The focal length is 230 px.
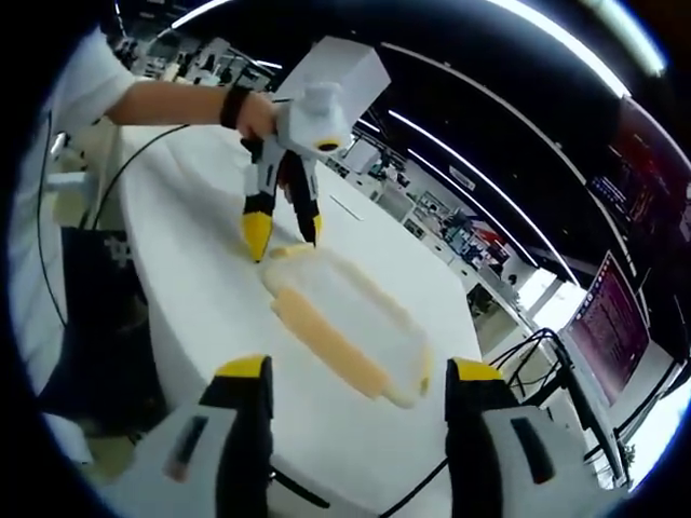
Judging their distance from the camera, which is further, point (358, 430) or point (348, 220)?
point (348, 220)

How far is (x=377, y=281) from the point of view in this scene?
0.380 metres

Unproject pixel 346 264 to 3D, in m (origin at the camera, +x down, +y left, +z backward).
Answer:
(0.004, 0.018, -0.353)

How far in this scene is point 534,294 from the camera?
13.793 ft

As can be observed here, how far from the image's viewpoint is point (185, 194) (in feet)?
0.689

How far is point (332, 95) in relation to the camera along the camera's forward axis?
18.9cm

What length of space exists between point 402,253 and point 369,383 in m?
0.526

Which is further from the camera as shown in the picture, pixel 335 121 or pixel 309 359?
pixel 335 121

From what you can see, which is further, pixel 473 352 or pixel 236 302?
pixel 473 352

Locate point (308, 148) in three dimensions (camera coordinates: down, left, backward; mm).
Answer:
(-126, 55, -226)

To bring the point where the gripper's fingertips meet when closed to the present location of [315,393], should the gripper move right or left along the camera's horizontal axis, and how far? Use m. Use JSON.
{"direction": "left", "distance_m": 0.041}

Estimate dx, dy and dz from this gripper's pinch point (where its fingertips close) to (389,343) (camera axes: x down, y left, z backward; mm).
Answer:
(40, -26, -126)

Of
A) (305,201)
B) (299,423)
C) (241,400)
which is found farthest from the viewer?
(305,201)

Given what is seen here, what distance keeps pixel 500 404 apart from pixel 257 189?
0.250 metres

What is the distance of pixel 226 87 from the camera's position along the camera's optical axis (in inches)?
7.42

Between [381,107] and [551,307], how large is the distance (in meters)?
5.958

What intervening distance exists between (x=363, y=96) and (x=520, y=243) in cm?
467.1

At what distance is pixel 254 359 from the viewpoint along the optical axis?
3.61 inches

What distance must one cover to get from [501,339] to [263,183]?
293.9 centimetres

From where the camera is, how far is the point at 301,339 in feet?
0.582

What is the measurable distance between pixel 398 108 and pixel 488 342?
186.65 inches

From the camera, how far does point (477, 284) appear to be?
252.0 cm

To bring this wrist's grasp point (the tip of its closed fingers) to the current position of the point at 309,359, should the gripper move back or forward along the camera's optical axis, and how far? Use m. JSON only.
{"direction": "forward", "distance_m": 0.039}

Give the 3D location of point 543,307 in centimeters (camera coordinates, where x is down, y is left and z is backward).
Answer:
(103.3, -427.0, -385.6)

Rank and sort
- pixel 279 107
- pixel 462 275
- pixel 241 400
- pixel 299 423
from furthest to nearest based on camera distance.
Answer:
pixel 462 275
pixel 279 107
pixel 299 423
pixel 241 400

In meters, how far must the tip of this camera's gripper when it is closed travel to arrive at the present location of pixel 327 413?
0.061

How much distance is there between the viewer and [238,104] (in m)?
0.201
